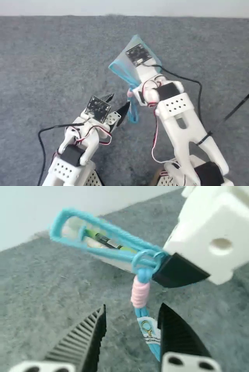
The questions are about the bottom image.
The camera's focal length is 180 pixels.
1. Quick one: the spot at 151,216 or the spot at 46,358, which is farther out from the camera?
The spot at 151,216.
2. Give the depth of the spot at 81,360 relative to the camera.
0.077 m.
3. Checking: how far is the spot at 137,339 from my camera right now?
0.213 m.
